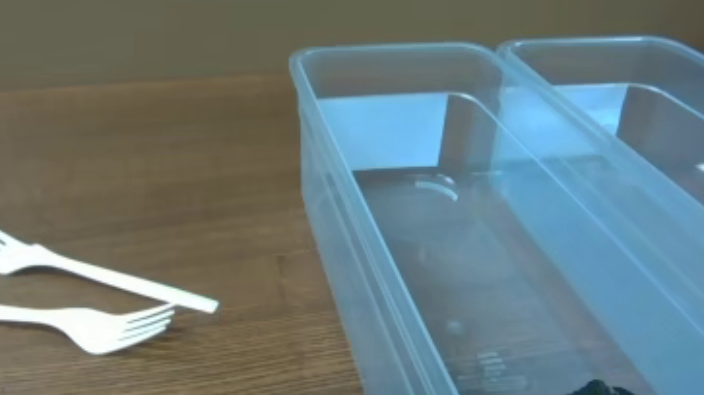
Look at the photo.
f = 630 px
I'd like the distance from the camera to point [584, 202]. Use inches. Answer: 13.6 inches
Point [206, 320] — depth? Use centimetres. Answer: 32.8 centimetres
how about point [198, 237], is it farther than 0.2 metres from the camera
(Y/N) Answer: Y
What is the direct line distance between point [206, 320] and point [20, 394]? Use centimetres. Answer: 9.5 centimetres
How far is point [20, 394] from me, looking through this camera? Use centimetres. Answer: 27.9 centimetres
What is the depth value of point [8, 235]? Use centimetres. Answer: 37.4 centimetres
